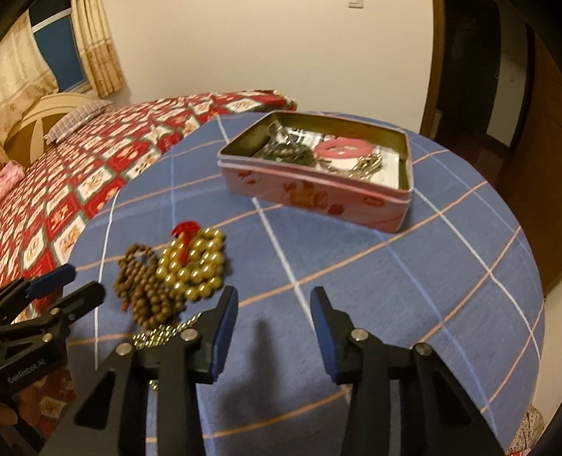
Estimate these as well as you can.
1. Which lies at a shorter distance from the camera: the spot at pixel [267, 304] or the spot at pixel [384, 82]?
spot at pixel [267, 304]
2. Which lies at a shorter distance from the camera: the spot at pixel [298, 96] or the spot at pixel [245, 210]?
spot at pixel [245, 210]
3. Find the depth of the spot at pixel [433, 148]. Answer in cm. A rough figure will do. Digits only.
29
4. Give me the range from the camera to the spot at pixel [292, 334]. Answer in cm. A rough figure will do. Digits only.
14
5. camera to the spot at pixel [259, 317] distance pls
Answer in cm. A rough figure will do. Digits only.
15
